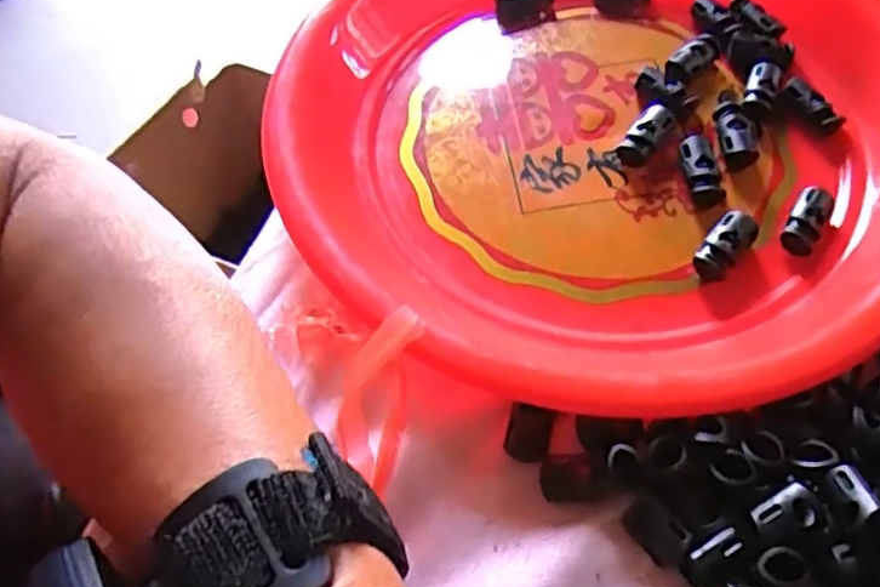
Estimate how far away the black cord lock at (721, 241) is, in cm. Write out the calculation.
Edge pixels: (751, 215), (697, 274)
Actual size ≈ 2.9 cm
Apparent size = √((751 - 697)² + (274 - 215)²) = 80 px
Focal length ≈ 750 px
Depth = focal length · actual size / apparent size = 750 · 2.9 / 80 = 27.2 cm
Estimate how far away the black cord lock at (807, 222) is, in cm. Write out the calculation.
Edge pixels: (825, 189), (788, 253)
Actual size ≈ 2.8 cm
Apparent size = √((825 - 788)² + (253 - 189)²) = 74 px
Depth = focal length · actual size / apparent size = 750 · 2.8 / 74 = 28.4 cm
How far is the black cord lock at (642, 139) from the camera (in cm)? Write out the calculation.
Edge pixels: (668, 108), (622, 167)
Actual size ≈ 3.0 cm
Apparent size = √((668 - 622)² + (167 - 108)²) = 75 px
Depth = focal length · actual size / apparent size = 750 · 3.0 / 75 = 30.0 cm
